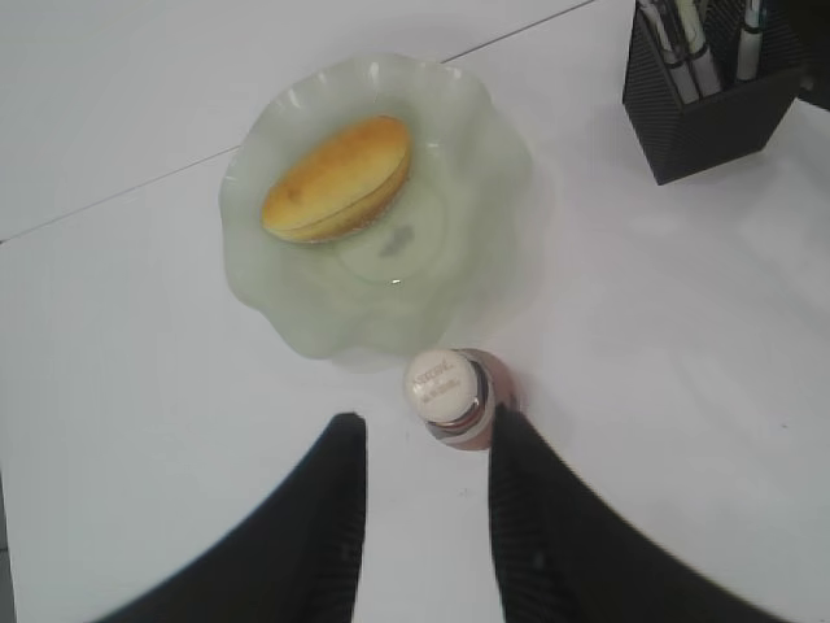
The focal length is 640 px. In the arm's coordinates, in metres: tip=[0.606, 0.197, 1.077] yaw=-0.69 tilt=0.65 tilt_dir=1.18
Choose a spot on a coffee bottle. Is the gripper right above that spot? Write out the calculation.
Coffee bottle: at (450, 393)
Where the gripper would land: (525, 456)
Offset right in the image: about -0.022 m
Offset up in the image: about 0.026 m
Image right, in the arm's axes = (cos(yaw), sin(yaw)) = (cos(-0.69), sin(-0.69)) = (0.771, -0.637)
Image up, in the arm's axes = (-sin(yaw), cos(yaw)) = (0.637, 0.771)
Move = offset right * image right + offset up * image up = -0.022 * (0.771, -0.637) + 0.026 * (0.637, 0.771) = (0.000, 0.034) m
Goal = tip + move = (0.606, 0.197) + (0.000, 0.034) = (0.606, 0.231) m
Length of the move = sqrt(0.000^2 + 0.034^2) = 0.034 m
Lined up (within 0.02 m)? 0.034 >= 0.02, so no
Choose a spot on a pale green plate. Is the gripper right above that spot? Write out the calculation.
Pale green plate: at (287, 292)
Where the gripper would land: (525, 456)
Offset right in the image: about -0.160 m
Offset up in the image: about 0.109 m
Image right, in the arm's axes = (cos(yaw), sin(yaw)) = (cos(-0.69), sin(-0.69)) = (0.771, -0.637)
Image up, in the arm's axes = (-sin(yaw), cos(yaw)) = (0.637, 0.771)
Move = offset right * image right + offset up * image up = -0.160 * (0.771, -0.637) + 0.109 * (0.637, 0.771) = (-0.054, 0.186) m
Goal = tip + move = (0.606, 0.197) + (-0.054, 0.186) = (0.552, 0.383) m
Length of the move = sqrt((-0.054)^2 + 0.186^2) = 0.194 m
Lined up (within 0.02 m)? 0.194 >= 0.02, so no
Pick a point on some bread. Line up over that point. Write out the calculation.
Bread: at (339, 177)
Where the gripper would land: (525, 456)
Offset right in the image: about -0.115 m
Offset up in the image: about 0.180 m
Image right, in the arm's axes = (cos(yaw), sin(yaw)) = (cos(-0.69), sin(-0.69)) = (0.771, -0.637)
Image up, in the arm's axes = (-sin(yaw), cos(yaw)) = (0.637, 0.771)
Move = offset right * image right + offset up * image up = -0.115 * (0.771, -0.637) + 0.180 * (0.637, 0.771) = (0.026, 0.212) m
Goal = tip + move = (0.606, 0.197) + (0.026, 0.212) = (0.632, 0.409) m
Length of the move = sqrt(0.026^2 + 0.212^2) = 0.214 m
Lined up before the move (within 0.02 m)? 0.214 >= 0.02, so no
